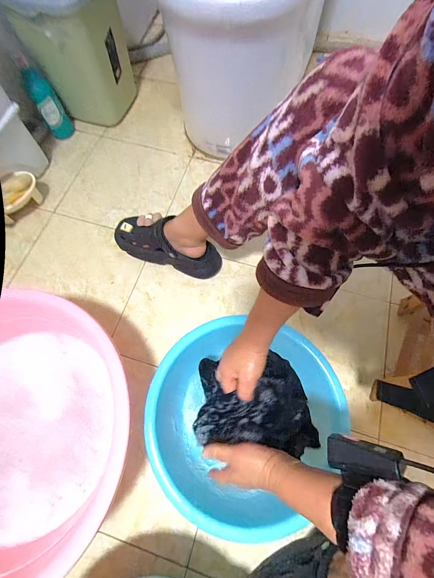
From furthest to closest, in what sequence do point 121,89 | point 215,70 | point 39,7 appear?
point 121,89
point 39,7
point 215,70

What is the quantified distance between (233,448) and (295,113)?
449mm

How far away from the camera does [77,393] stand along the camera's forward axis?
0.551m

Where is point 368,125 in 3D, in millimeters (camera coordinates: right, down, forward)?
(114, -123, 204)

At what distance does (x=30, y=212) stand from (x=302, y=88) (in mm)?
802

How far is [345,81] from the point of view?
11.31 inches

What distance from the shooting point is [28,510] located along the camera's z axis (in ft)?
1.589

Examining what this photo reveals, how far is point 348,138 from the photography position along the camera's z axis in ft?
0.763

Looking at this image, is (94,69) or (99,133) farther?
(99,133)

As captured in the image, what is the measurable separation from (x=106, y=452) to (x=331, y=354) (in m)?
0.514

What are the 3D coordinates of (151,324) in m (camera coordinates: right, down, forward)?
(-0.160, 0.087, 0.661)

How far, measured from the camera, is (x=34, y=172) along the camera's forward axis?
83.1 centimetres

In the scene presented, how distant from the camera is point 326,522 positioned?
28.8 cm

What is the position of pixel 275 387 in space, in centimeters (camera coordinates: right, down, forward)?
(9.2, 15.5, 42.7)

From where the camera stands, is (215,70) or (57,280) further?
(57,280)

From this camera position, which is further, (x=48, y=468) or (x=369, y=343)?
(x=369, y=343)

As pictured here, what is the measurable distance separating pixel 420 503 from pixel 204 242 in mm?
539

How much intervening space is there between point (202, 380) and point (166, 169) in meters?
0.661

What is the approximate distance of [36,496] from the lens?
49.1 centimetres

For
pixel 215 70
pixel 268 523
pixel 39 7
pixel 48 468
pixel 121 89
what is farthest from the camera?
pixel 121 89

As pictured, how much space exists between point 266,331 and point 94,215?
0.643 meters

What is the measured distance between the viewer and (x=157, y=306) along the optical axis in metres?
0.678

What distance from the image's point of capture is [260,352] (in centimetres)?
39.6
